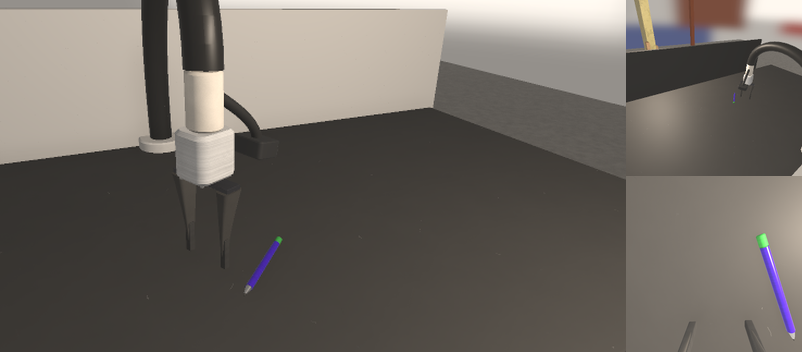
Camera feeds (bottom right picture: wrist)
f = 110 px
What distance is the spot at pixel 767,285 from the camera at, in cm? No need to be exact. 13
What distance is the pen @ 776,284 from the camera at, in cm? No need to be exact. 12
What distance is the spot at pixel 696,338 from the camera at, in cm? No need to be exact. 14
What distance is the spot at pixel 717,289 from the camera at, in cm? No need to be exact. 13
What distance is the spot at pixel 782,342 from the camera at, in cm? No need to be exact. 14
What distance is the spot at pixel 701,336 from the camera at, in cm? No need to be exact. 14
